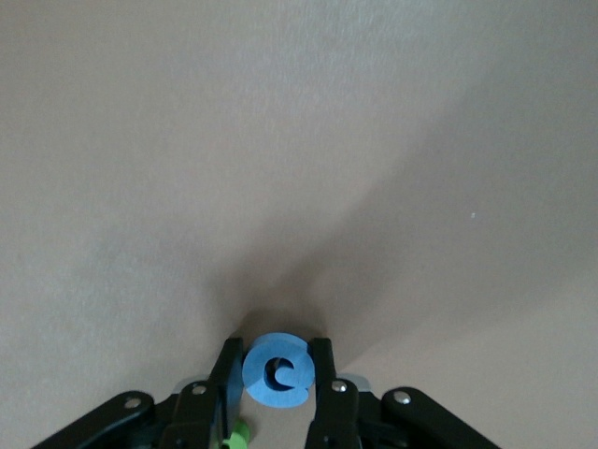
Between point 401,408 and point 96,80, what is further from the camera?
point 96,80

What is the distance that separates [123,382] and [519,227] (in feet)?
0.614

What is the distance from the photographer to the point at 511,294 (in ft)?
0.524

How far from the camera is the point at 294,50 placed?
0.140m

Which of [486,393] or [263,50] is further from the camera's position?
[486,393]

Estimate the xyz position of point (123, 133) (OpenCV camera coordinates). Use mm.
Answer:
(-71, -37, 143)

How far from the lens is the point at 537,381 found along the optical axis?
167 millimetres

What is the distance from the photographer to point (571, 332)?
0.164 metres

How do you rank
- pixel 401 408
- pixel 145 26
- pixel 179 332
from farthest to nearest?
pixel 179 332
pixel 145 26
pixel 401 408

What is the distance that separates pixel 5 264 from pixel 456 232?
19.1 centimetres

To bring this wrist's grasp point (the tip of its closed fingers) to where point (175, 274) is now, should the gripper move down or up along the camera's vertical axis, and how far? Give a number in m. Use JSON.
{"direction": "up", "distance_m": 0.039}

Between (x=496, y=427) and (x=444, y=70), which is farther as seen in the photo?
(x=496, y=427)

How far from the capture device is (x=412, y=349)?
0.163m

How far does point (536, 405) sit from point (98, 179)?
0.221 m

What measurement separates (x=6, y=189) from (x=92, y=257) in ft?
0.141

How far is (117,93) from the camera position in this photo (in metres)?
0.140

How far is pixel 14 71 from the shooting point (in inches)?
5.43

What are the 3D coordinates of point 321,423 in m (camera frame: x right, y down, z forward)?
(0.005, 0.050, 0.092)

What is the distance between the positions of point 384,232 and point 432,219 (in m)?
0.021

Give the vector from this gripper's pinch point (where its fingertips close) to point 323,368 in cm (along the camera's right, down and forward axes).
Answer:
(1.9, -0.8, -3.2)

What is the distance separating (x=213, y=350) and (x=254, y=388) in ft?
0.088

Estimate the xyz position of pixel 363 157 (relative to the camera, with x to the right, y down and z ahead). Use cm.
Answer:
(2.5, -2.8, 14.8)

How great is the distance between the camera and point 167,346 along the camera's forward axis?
0.519 feet

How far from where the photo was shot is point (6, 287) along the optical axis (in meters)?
0.151

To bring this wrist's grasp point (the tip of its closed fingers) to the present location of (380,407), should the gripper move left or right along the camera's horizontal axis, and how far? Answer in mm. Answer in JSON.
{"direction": "right", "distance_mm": 36}

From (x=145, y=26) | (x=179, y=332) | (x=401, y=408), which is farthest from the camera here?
(x=179, y=332)

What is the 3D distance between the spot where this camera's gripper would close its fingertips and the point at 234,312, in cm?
2.9
